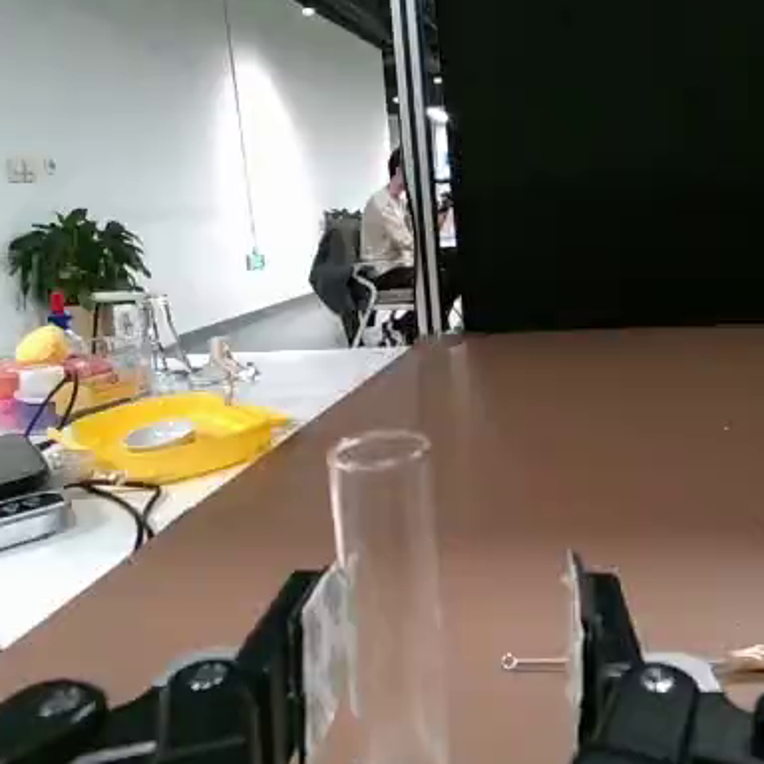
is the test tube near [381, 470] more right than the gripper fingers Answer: no
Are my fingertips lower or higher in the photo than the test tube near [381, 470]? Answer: lower
